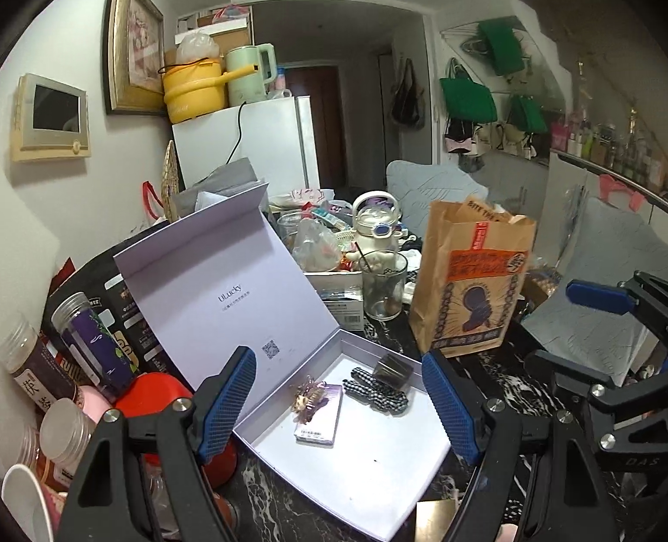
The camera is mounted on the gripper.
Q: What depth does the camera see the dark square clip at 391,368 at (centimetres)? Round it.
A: 32 centimetres
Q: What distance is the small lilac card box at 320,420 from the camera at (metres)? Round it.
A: 0.31 metres
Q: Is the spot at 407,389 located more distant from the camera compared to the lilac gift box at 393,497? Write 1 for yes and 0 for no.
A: 1
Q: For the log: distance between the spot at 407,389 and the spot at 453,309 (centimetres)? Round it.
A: 13 centimetres
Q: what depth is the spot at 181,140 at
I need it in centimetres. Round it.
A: 74 centimetres
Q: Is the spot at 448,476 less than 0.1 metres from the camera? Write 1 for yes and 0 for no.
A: 0
